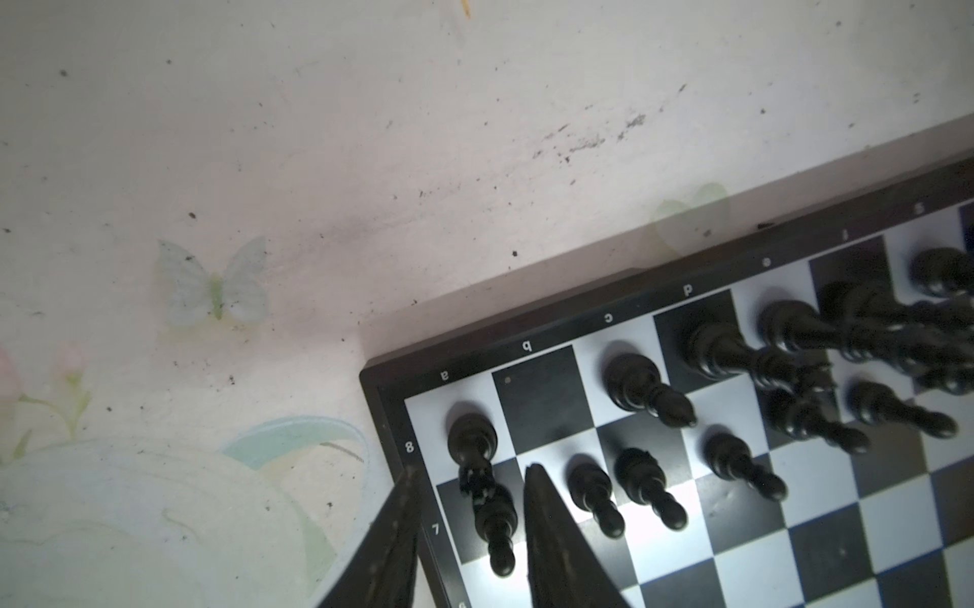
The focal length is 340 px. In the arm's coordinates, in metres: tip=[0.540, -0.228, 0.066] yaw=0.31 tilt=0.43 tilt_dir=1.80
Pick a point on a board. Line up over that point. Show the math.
Board: at (543, 401)
Spot straight below the gripper: (469, 449)
Offset right in the picture ≈ 0.028 m
Offset up in the picture ≈ 0.012 m
Picture right, in the arm's axes = (cos(yaw), sin(yaw)) = (cos(0.31), sin(0.31)) = (0.952, 0.305)
Picture up, in the arm's axes = (-sin(yaw), cos(yaw)) = (-0.305, 0.952)
Move = offset right × picture right + offset up × picture up = 0.028 × (0.952, 0.305) + 0.012 × (-0.305, 0.952) = (0.023, 0.020) m
New position = tip + move = (0.540, -0.228) + (0.023, 0.020) = (0.563, -0.208) m
Length of the move = √(0.023² + 0.020²) = 0.030 m
Already lined up (within 0.02 m)? 0.030 ≥ 0.02, so no
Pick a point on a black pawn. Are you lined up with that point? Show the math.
Black pawn: at (495, 518)
Spot straight below the gripper: (469, 449)
Offset right in the picture ≈ 0.010 m
Offset up in the picture ≈ -0.027 m
Picture right, in the arm's axes = (cos(yaw), sin(yaw)) = (cos(0.31), sin(0.31)) = (0.952, 0.305)
Picture up, in the arm's axes = (-sin(yaw), cos(yaw)) = (-0.305, 0.952)
Move = offset right × picture right + offset up × picture up = 0.010 × (0.952, 0.305) + (-0.027) × (-0.305, 0.952) = (0.018, -0.023) m
New position = tip + move = (0.540, -0.228) + (0.018, -0.023) = (0.558, -0.251) m
Length of the move = √(0.018² + (-0.023)²) = 0.029 m
Lined up (within 0.02 m)? 0.029 ≥ 0.02, so no
